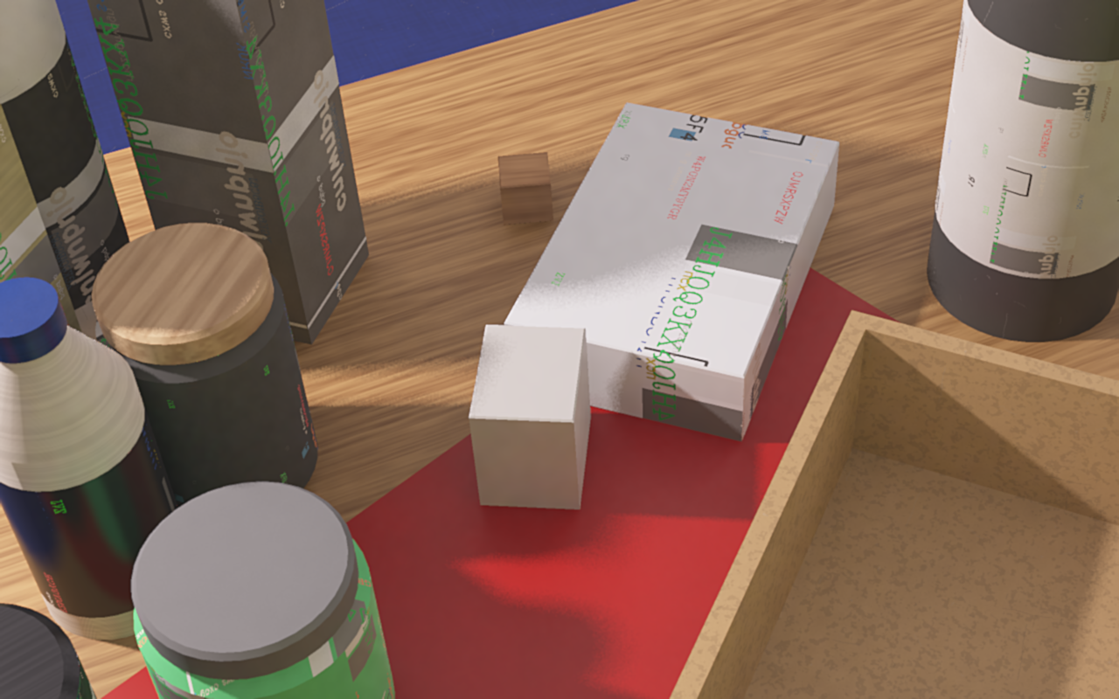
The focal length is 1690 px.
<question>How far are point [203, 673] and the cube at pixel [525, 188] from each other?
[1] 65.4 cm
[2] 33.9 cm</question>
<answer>[2] 33.9 cm</answer>
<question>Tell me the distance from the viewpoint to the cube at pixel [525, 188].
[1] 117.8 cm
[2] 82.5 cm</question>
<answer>[2] 82.5 cm</answer>
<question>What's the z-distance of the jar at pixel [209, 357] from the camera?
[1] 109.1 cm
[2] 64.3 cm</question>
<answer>[2] 64.3 cm</answer>
